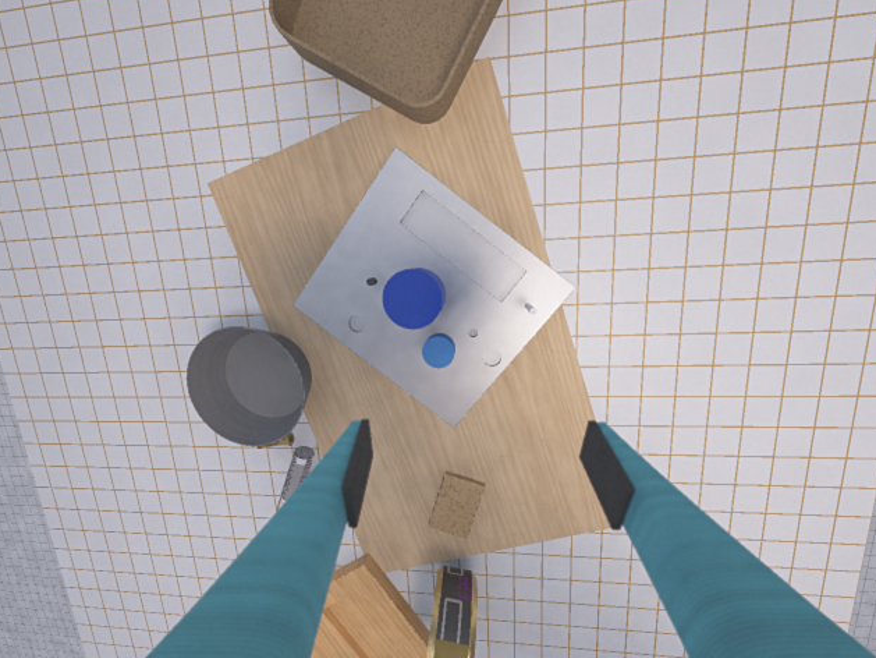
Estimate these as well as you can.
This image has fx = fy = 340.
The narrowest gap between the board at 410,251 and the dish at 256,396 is 3 centimeters.
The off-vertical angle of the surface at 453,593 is 6 degrees.
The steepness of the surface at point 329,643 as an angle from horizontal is 0 degrees.
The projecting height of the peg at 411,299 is 3 centimeters.
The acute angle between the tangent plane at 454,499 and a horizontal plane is 0 degrees.
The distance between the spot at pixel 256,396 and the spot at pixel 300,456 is 7 centimeters.
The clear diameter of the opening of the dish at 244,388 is 10 centimeters.
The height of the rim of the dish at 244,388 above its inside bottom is 3 centimeters.
